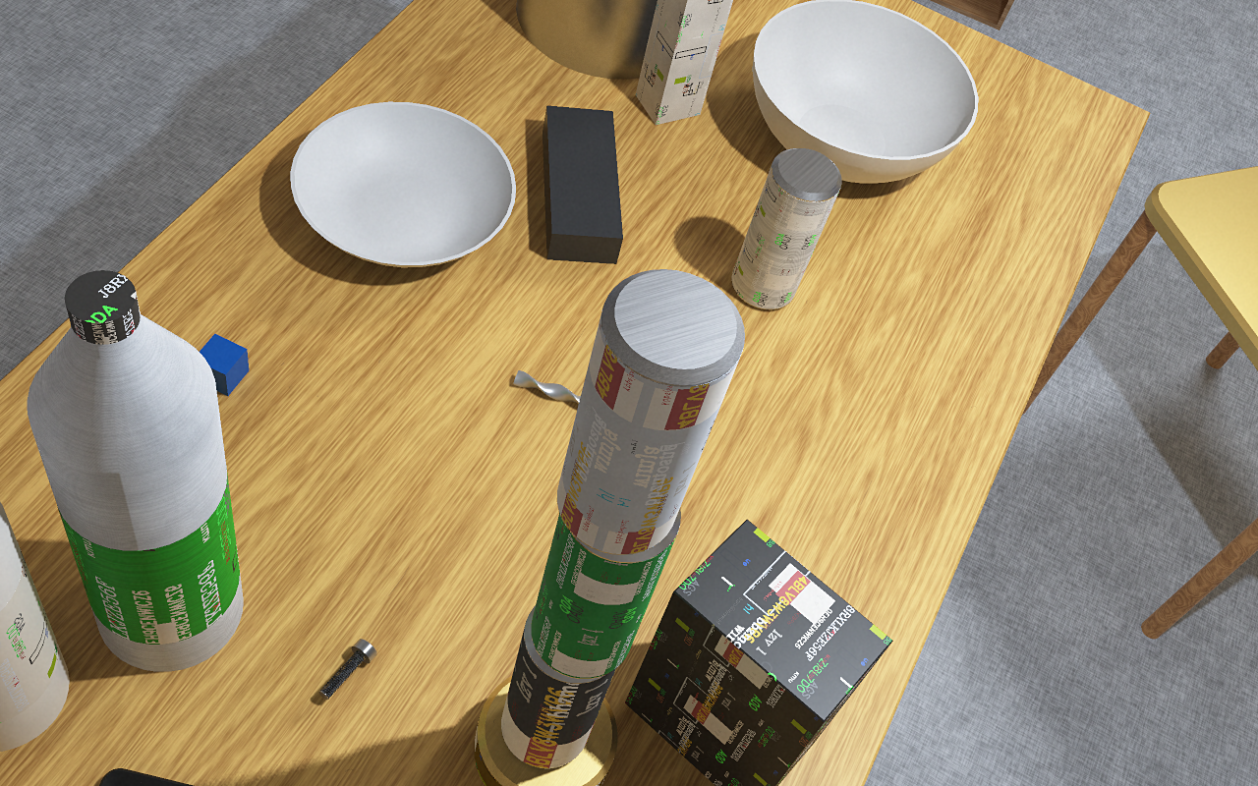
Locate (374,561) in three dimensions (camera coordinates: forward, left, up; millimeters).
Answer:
(894, 168, -111)

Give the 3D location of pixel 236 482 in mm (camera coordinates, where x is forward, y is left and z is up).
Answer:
(910, 264, -60)

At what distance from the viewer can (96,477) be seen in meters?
0.645

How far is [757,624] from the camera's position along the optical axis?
73.7 cm

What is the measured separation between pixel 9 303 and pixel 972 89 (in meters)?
1.334

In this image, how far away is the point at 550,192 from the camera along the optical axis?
1071 mm

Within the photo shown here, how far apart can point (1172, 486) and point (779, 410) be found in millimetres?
1211

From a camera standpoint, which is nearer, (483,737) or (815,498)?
(483,737)

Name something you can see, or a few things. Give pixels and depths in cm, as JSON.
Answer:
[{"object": "bottle", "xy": [140, 477], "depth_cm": 65.0}, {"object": "can", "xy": [785, 227], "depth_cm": 99.8}]

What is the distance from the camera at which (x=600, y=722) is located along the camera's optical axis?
0.820 metres

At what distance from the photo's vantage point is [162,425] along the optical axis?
2.106 feet

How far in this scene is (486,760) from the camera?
2.615ft

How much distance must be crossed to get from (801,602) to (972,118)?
0.560 m

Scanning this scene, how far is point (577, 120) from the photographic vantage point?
1122 mm

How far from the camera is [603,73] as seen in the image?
1199 millimetres

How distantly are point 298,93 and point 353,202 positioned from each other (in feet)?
3.902

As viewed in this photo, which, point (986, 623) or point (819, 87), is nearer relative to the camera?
point (819, 87)

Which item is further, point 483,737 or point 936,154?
point 936,154
